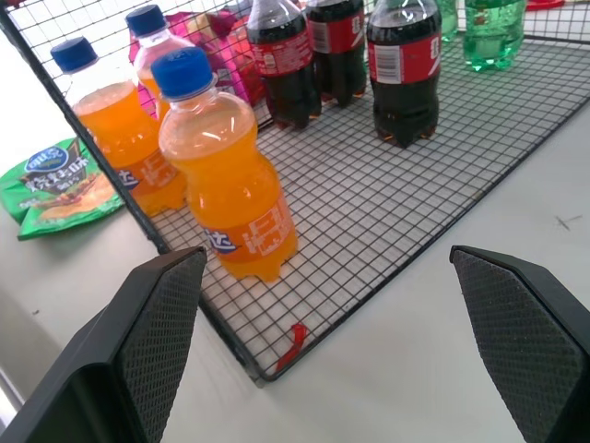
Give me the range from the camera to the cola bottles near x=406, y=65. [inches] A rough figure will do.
11 in from the camera.

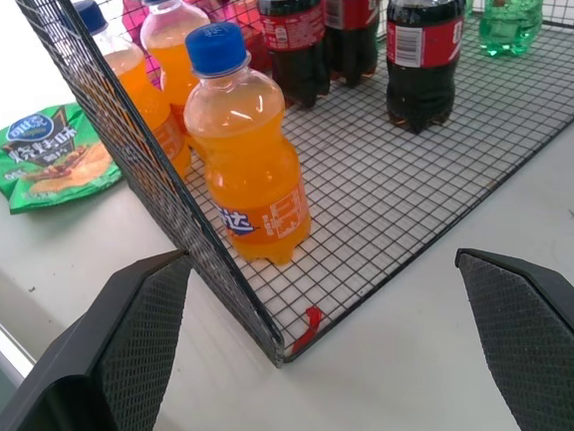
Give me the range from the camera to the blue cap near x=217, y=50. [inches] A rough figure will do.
7 in from the camera.

